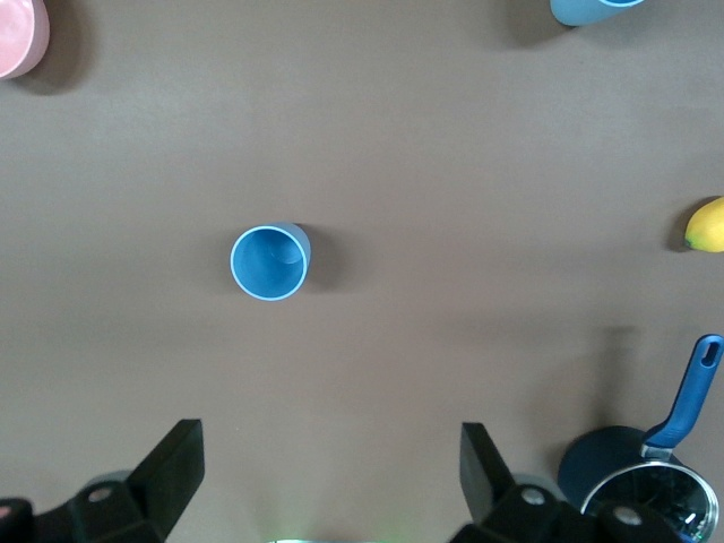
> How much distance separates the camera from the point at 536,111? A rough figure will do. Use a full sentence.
The camera sees the point at 536,111 at a depth of 50 centimeters.
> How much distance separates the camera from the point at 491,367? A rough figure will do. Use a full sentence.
The camera sees the point at 491,367 at a depth of 59 centimeters.
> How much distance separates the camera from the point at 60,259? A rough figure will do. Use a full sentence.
The camera sees the point at 60,259 at a depth of 56 centimeters.
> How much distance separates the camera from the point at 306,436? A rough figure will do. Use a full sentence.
The camera sees the point at 306,436 at a depth of 62 centimeters.
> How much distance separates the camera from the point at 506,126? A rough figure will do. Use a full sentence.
The camera sees the point at 506,126 at a depth of 51 centimeters.
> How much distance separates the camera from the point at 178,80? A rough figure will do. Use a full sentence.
The camera sees the point at 178,80 at a depth of 50 centimeters.
